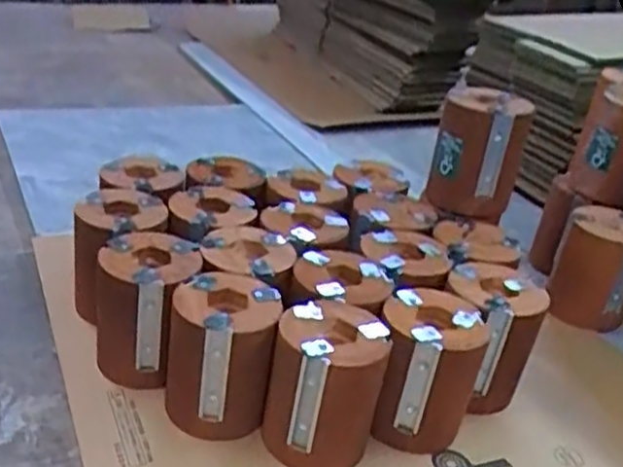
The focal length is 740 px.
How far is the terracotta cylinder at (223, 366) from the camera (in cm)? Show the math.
Edge pixels: (233, 273), (205, 440)
Actual size ≈ 12.6 cm
Apparent size = √((233 - 205)² + (440 - 273)²) = 169 px
Distance from the camera = focal length · actual size / apparent size = 740 · 12.6 / 169 = 55.2 cm
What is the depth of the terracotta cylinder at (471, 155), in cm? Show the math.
Edge pixels: (494, 89), (459, 216)
Actual size ≈ 12.8 cm
Apparent size = √((494 - 459)² + (216 - 89)²) = 132 px
Distance from the camera = focal length · actual size / apparent size = 740 · 12.8 / 132 = 71.8 cm
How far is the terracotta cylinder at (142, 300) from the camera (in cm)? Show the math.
Edge pixels: (162, 232), (113, 383)
Actual size ≈ 12.7 cm
Apparent size = √((162 - 113)² + (383 - 232)²) = 159 px
Distance from the camera = focal length · actual size / apparent size = 740 · 12.7 / 159 = 59.1 cm
